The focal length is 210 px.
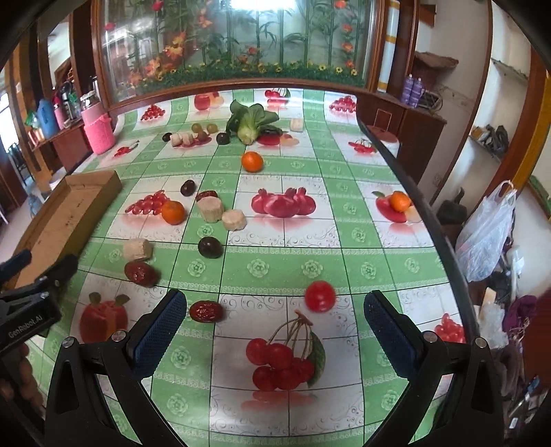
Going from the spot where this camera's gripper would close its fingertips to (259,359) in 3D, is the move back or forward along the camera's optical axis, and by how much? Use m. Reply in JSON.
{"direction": "forward", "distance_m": 0.031}

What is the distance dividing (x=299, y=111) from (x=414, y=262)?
470mm

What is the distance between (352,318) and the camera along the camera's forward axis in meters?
0.185

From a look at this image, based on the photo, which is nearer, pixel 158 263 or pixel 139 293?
pixel 139 293

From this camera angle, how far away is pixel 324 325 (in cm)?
18.1

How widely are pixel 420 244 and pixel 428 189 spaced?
4.970ft

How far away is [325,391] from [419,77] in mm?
1602

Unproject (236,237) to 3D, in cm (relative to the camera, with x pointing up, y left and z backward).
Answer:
(-1.0, 4.5, -24.8)

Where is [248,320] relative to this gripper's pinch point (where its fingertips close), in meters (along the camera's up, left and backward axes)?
(-0.048, 0.025, -0.055)

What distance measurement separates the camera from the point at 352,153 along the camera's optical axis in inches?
15.68

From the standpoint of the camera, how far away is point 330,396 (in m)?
0.137

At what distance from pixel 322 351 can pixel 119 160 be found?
1.757ft

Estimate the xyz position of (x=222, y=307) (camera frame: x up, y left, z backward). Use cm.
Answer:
(-7.6, 4.9, -19.1)

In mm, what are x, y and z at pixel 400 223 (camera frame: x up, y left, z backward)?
(9, -187, -273)

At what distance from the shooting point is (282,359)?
0.161m

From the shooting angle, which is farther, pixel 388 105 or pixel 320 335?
pixel 388 105

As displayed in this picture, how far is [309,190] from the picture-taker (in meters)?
0.310

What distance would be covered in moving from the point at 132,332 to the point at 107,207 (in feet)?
1.045

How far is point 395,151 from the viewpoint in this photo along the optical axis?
40.62 inches

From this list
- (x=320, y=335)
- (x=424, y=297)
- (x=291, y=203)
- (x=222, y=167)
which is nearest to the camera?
(x=320, y=335)

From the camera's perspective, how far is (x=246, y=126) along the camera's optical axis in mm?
386

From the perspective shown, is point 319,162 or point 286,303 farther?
point 319,162

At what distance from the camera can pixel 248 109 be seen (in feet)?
1.284

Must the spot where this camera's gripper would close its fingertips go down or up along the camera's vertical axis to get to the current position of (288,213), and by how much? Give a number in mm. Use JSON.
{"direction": "up", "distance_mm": 58}

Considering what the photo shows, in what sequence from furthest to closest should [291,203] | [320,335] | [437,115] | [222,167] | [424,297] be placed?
[437,115] → [222,167] → [291,203] → [424,297] → [320,335]

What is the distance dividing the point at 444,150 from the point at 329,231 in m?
1.530

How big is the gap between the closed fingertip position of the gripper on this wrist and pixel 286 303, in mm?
77
